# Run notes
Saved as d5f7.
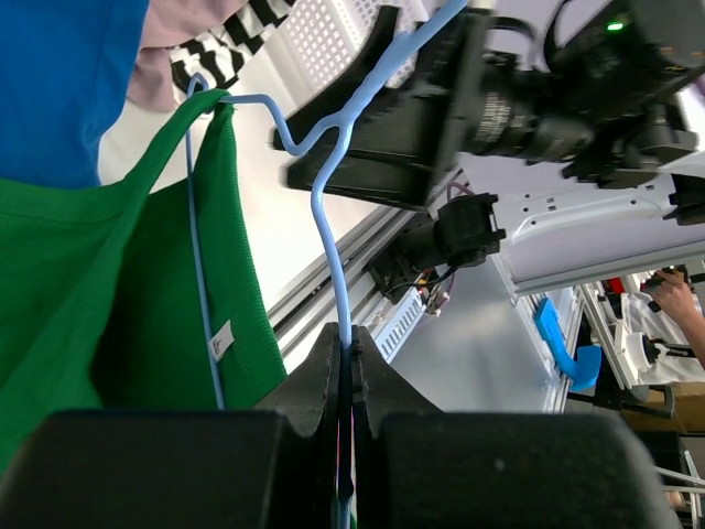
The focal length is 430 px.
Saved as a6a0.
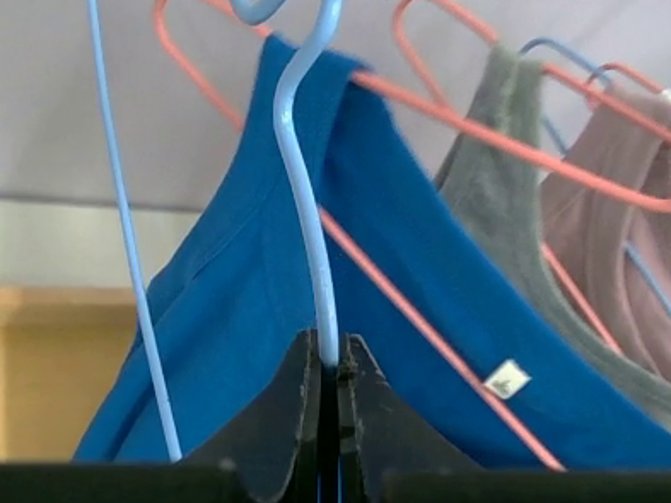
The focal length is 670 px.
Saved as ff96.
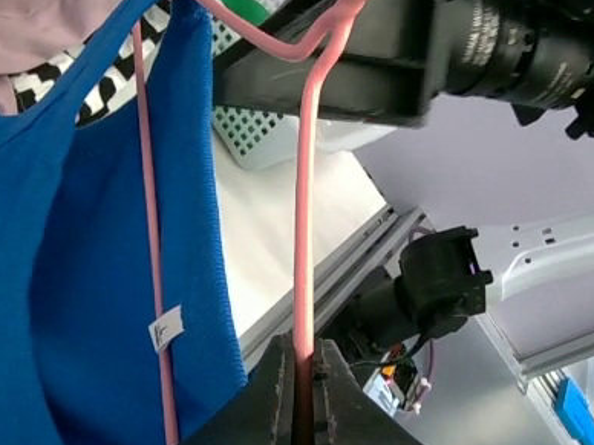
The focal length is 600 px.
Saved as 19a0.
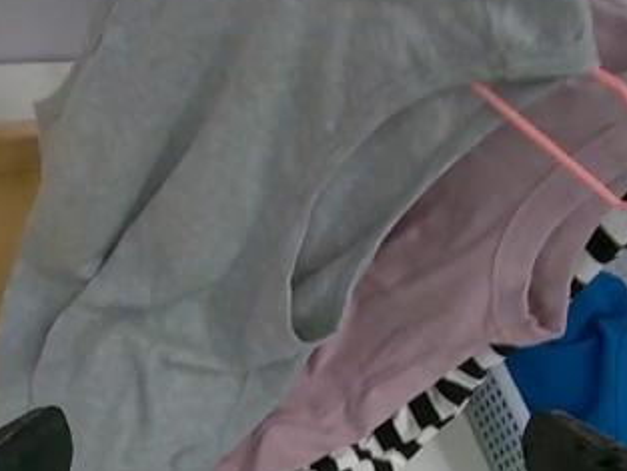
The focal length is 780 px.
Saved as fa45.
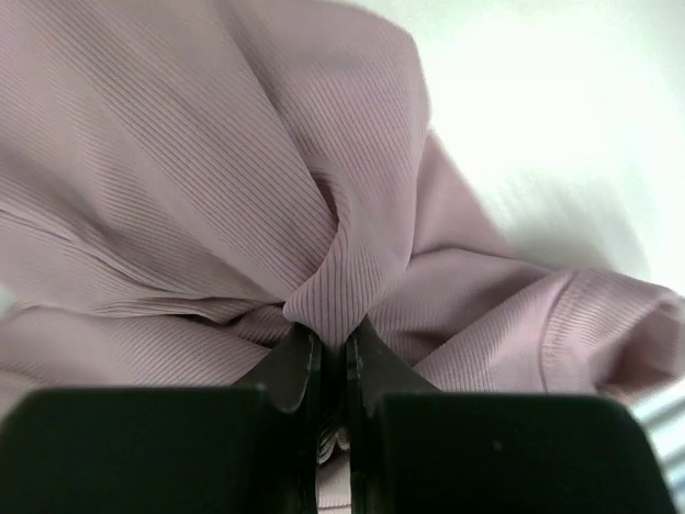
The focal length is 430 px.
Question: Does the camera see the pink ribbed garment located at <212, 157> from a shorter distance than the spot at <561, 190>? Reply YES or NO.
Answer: YES

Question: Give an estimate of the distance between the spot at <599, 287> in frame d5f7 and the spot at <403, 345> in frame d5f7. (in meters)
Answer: 1.015 m

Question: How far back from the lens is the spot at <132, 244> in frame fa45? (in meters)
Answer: 0.146 m

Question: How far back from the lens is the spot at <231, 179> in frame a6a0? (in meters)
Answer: 0.291 m

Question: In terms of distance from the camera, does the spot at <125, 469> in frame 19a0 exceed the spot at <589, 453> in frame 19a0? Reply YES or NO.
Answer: YES

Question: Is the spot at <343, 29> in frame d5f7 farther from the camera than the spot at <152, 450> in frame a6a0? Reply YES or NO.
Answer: YES

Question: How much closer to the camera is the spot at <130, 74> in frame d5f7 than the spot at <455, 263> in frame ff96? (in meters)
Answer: 0.205 m

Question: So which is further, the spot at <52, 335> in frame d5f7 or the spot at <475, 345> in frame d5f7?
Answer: the spot at <475, 345> in frame d5f7

